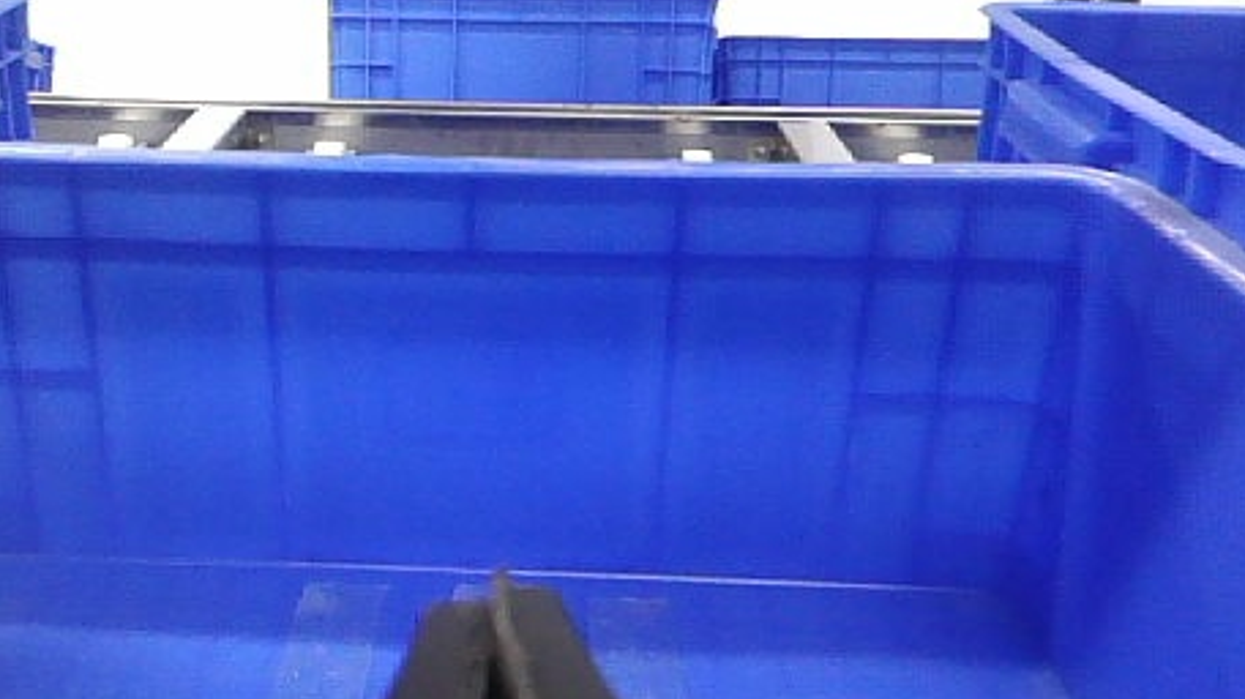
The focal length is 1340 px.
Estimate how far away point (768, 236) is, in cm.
45.1
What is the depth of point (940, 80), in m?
1.826
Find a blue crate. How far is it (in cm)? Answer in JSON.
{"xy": [574, 47], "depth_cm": 150.3}
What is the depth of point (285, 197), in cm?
45.2
